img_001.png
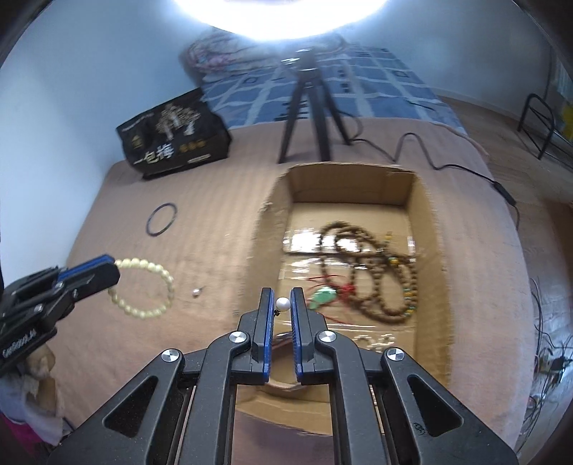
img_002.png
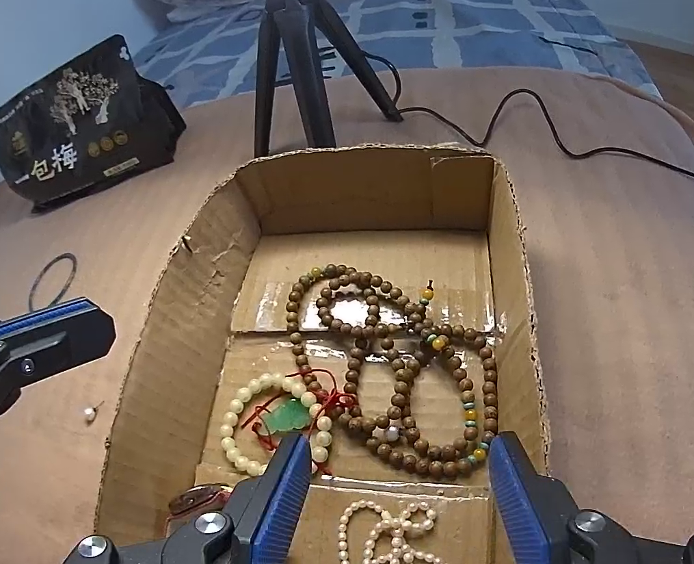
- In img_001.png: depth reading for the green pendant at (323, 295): 0.222 m
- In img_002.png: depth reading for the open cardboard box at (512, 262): 0.186 m
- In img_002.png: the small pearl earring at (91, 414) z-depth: 0.246 m
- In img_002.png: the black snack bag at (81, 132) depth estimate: 0.368 m
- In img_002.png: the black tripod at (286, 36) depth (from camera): 0.238 m
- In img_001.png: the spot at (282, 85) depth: 0.608 m
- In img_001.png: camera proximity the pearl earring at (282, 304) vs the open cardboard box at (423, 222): The pearl earring
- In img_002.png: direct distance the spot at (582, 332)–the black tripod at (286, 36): 0.255 m
